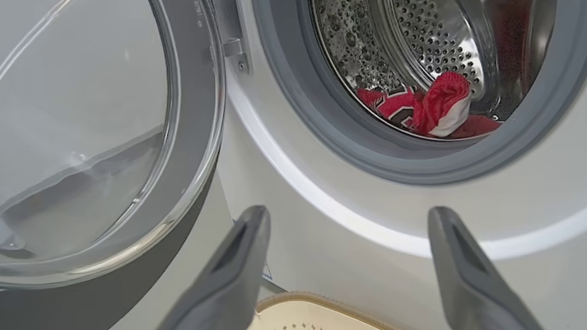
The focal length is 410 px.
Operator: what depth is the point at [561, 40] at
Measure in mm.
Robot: 245 mm.
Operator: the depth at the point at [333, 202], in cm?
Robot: 47.5 cm.
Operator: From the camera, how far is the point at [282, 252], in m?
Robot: 0.579 m.
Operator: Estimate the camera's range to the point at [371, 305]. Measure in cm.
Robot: 49.1 cm.
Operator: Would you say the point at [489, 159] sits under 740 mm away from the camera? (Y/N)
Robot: Y.
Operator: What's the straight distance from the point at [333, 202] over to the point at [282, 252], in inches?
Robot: 5.7 in.
